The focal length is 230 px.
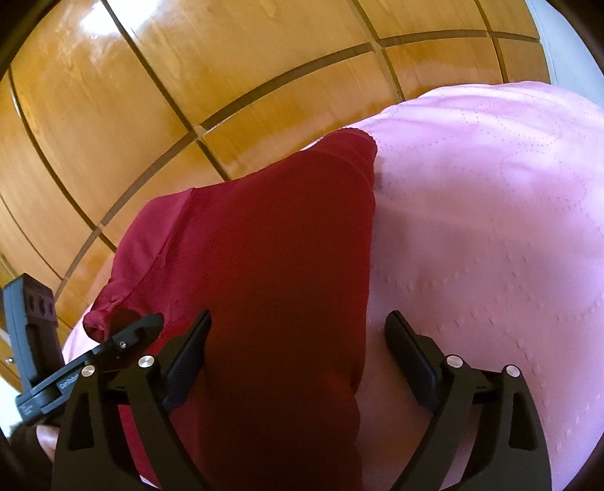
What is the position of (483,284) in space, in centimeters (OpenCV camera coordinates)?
(10.2, 1.8, 10.1)

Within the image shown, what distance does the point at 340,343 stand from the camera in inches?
3.79

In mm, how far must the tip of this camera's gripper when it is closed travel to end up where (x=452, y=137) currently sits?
271

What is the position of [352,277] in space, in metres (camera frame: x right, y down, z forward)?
(0.026, 0.013, 0.115)

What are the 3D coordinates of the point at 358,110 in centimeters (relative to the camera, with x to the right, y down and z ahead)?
(11.2, -27.7, 38.7)

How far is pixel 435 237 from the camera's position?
0.139 m

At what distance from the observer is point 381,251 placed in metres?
0.154

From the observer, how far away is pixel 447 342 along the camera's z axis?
0.306 feet

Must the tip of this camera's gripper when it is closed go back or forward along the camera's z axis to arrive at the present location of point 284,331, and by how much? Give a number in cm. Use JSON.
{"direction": "back", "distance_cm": 3.3}

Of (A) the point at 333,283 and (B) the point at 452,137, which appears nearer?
(A) the point at 333,283

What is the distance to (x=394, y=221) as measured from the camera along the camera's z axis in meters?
0.168

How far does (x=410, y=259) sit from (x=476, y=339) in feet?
0.220

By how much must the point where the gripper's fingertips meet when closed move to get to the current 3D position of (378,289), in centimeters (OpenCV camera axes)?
(4.6, -1.4, 0.7)

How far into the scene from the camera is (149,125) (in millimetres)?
330

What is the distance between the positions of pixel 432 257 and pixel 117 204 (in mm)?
599

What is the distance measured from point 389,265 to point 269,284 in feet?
0.263

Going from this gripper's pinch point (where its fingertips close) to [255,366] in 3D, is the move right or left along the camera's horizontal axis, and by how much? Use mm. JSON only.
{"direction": "left", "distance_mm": 20}

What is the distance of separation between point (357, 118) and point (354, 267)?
15.71 inches

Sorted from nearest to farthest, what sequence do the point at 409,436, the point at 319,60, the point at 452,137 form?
the point at 409,436, the point at 452,137, the point at 319,60

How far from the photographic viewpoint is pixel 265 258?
118mm

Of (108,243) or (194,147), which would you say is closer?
(194,147)

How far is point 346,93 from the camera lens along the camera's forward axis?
36.1 centimetres

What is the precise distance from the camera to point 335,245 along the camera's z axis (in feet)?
0.398

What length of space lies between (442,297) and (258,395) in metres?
0.105

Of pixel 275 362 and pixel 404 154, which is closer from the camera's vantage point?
pixel 275 362

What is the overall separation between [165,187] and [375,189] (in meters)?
0.425

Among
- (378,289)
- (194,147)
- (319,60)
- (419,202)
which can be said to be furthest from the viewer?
(194,147)
